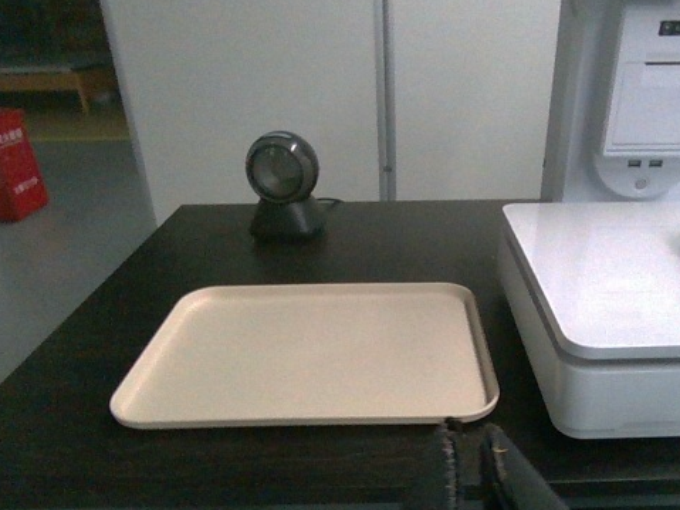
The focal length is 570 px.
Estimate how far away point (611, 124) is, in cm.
59.4
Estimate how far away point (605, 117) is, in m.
0.59
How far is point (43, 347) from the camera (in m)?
0.53
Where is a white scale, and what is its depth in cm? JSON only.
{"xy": [662, 377], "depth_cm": 36.7}
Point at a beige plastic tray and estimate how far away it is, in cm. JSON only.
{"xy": [305, 354], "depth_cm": 51.1}
